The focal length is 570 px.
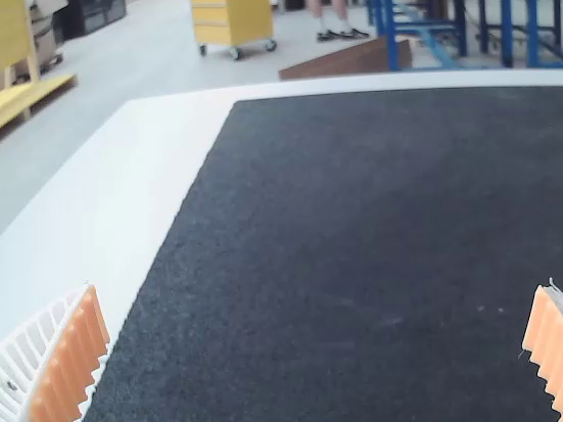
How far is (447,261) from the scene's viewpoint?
0.470 meters

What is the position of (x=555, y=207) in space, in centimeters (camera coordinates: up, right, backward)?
(0.3, 27.9, -52.2)

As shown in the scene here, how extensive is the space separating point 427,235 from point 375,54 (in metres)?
2.738

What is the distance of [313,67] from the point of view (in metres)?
2.846

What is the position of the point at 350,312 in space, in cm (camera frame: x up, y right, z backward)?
(-7.8, 5.3, -42.8)

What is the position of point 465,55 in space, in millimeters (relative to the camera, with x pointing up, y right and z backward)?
(1195, 1395, -4000)

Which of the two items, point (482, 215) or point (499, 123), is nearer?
point (482, 215)

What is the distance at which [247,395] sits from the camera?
361 mm

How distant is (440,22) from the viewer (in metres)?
4.368

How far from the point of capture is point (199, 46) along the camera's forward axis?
5.156m

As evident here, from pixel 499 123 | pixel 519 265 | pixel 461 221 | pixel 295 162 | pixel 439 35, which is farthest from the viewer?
pixel 439 35

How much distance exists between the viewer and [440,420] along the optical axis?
318 millimetres

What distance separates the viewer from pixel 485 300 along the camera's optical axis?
41.3cm

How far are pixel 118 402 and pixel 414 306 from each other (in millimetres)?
237

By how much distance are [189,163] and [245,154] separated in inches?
3.07

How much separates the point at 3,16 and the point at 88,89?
113.2 cm

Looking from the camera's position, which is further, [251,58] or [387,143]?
[251,58]

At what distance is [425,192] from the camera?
586mm

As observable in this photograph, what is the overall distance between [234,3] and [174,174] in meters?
4.059

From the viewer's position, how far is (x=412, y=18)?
495.8 cm

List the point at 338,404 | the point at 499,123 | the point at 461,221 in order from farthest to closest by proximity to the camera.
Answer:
the point at 499,123 > the point at 461,221 > the point at 338,404

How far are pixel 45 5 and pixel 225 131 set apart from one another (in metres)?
5.587

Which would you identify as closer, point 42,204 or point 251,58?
point 42,204
